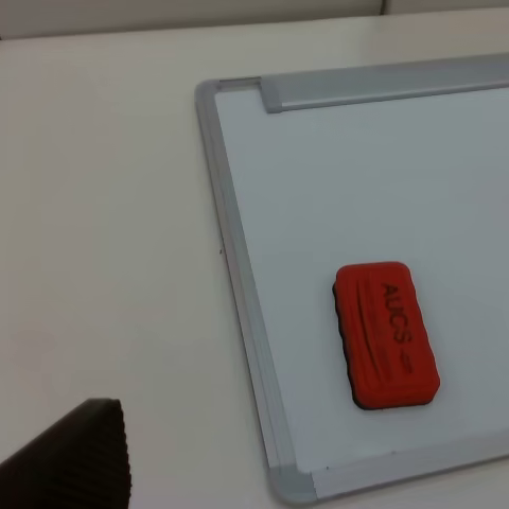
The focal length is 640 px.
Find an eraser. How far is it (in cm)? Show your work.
Pixel: (387, 334)
Opposite edges: (372, 263), (399, 406)
Span in the image = √((399 - 372)² + (406 - 263)²) = 146 px
Actual span ≈ 10.8 cm
Distance = focal length × actual span / span in the image = 640 × 10.8 / 146 = 47.3 cm
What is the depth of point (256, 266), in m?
0.500
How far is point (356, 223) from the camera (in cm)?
53.5
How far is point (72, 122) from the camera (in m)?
0.572
